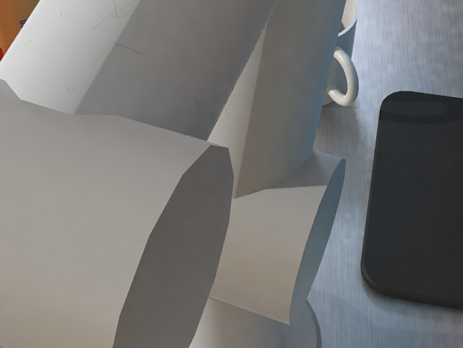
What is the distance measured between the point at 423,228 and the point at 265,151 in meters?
0.320

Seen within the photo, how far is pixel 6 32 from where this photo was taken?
0.810 meters

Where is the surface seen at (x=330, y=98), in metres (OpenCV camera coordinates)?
(0.094, -0.071, 0.838)

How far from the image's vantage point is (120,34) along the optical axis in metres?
0.290

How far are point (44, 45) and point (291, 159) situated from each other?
0.210m

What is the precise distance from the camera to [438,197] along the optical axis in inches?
30.10

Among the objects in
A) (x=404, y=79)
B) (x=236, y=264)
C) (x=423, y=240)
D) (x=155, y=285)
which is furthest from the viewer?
(x=404, y=79)

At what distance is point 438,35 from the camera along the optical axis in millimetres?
896

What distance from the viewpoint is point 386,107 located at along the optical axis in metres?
0.826

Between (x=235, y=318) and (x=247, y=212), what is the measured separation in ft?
0.342

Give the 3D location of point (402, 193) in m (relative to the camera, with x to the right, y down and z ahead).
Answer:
(0.148, 0.017, 0.767)

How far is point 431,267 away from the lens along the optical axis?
2.372ft

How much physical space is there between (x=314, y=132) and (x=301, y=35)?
6.8 centimetres

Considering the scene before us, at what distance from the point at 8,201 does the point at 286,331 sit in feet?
1.435

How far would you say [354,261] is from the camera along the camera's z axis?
2.423 feet

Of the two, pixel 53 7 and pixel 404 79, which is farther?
pixel 404 79

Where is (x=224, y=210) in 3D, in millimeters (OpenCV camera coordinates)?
(-2, 13, 319)

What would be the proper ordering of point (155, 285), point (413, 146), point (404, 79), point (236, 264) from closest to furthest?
1. point (155, 285)
2. point (236, 264)
3. point (413, 146)
4. point (404, 79)

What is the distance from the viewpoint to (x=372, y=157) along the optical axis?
80.4 centimetres

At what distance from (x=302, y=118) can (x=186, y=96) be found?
17.5 cm

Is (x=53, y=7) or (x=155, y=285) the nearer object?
(x=155, y=285)

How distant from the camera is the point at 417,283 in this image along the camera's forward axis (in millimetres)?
714
